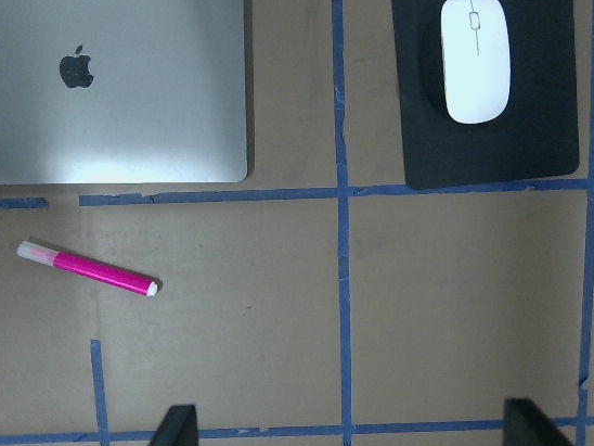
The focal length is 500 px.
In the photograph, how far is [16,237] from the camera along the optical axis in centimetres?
48.7

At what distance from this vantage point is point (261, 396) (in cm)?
50.1

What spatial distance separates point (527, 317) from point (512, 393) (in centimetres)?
8.0

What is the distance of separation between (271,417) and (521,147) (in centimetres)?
35.9

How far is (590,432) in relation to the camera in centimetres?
49.8

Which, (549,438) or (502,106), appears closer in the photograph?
(549,438)

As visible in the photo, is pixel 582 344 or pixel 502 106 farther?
pixel 582 344

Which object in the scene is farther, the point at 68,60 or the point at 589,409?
the point at 589,409

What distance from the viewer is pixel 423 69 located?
1.508 ft

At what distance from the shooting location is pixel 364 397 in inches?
19.62

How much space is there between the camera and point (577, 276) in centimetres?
47.9

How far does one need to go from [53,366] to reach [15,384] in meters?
0.044

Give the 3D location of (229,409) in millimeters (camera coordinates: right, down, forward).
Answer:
(-68, 187, 503)

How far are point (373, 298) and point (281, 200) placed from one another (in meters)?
0.131

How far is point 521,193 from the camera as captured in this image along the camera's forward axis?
0.471m

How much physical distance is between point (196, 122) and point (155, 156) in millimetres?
50

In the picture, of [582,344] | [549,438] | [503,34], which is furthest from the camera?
[582,344]

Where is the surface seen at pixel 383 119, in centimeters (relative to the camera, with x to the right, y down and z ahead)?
(8.0, -9.6, 46.6)

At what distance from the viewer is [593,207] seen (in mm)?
471

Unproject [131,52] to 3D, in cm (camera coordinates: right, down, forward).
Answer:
(-14.9, -15.4, 46.0)

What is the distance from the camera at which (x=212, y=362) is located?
49.7cm

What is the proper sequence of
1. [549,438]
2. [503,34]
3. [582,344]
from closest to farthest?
[549,438] < [503,34] < [582,344]

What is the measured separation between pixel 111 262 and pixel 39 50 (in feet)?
0.664
